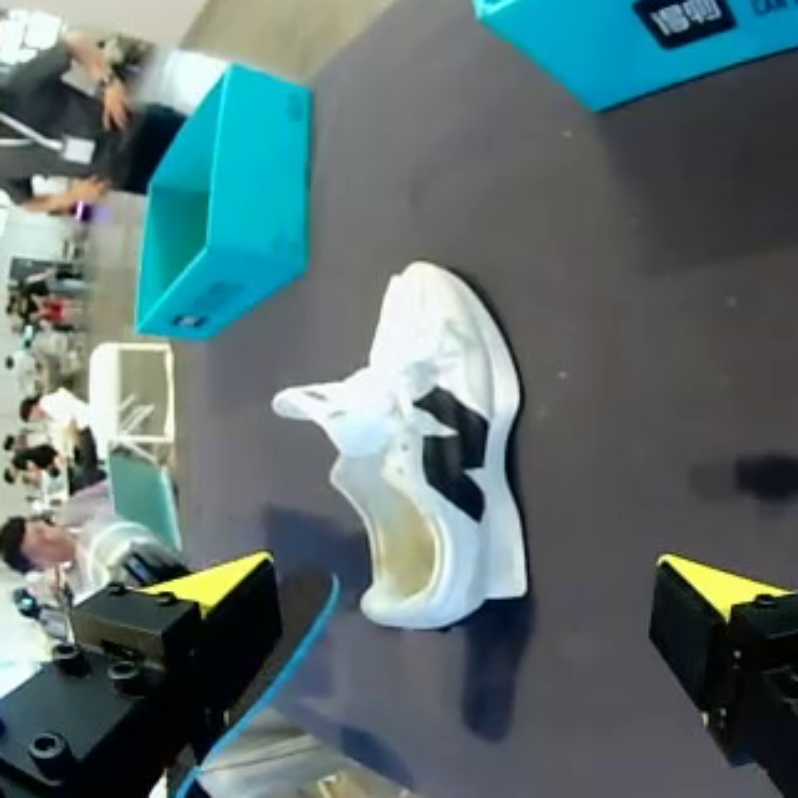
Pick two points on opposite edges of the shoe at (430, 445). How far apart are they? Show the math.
True span: about 14.9 cm
Edges: (335, 487), (518, 408)
Span in pixels = sqrt((518 - 335)^2 + (487 - 408)^2) = 199 px
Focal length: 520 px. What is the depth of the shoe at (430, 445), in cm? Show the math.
Depth = focal length * true span / span in pixels = 520 * 14.9 / 199 = 38.9 cm
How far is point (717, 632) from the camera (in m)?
0.074
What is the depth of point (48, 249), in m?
6.113
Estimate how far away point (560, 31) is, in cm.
27.1
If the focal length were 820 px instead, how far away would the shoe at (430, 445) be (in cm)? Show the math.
Depth = focal length * true span / span in pixels = 820 * 14.9 / 199 = 61.4 cm
